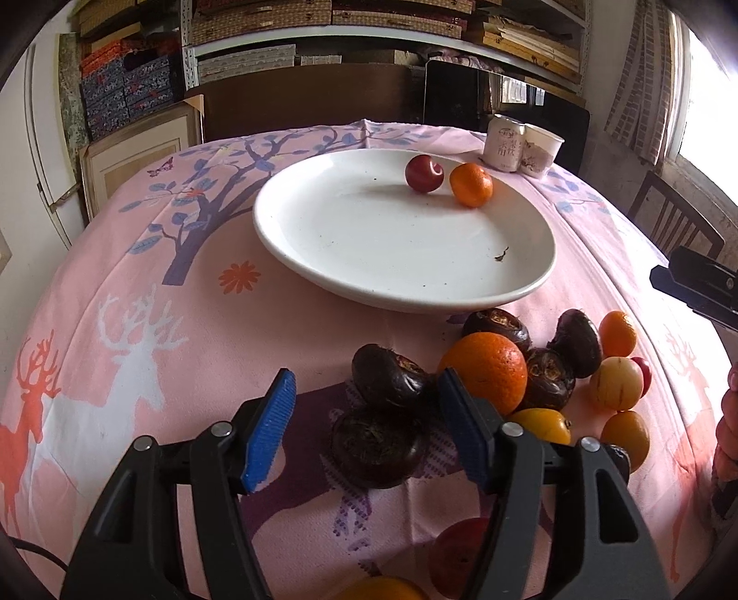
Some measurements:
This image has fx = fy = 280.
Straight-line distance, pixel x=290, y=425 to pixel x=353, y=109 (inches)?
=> 44.0in.
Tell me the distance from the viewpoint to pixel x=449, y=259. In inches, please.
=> 8.2in.
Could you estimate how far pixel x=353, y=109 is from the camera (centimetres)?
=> 90.6cm.
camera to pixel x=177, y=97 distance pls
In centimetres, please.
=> 73.0cm.
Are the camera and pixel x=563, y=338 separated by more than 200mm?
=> No.
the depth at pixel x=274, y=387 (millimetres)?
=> 98mm.
